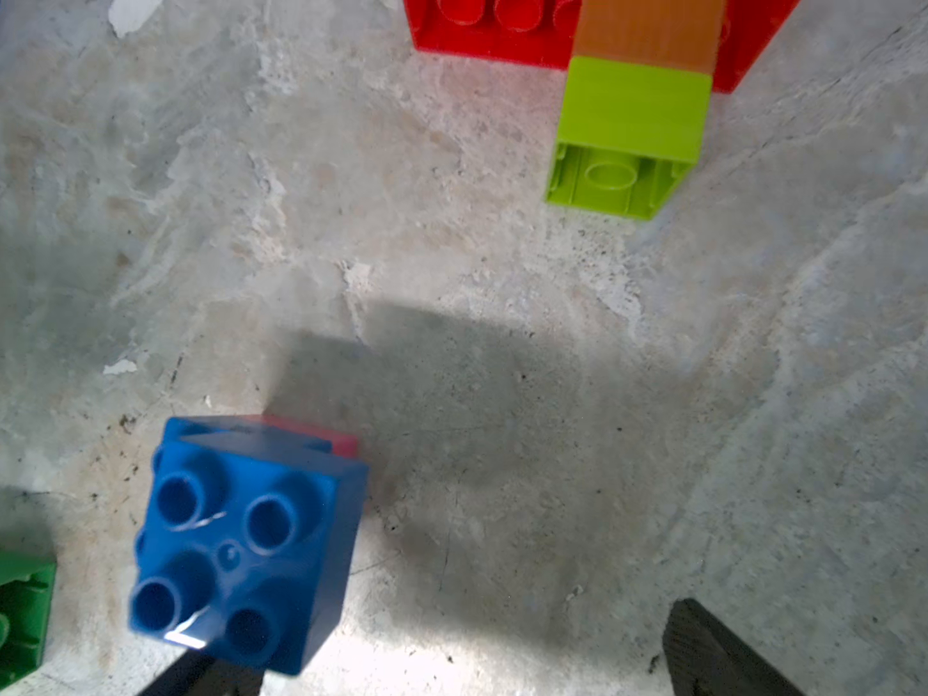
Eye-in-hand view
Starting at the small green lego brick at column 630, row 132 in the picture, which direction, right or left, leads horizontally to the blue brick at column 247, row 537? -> left
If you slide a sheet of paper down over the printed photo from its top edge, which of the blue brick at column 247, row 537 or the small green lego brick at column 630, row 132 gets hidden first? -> the small green lego brick
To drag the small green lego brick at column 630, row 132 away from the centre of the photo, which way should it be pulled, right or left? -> right
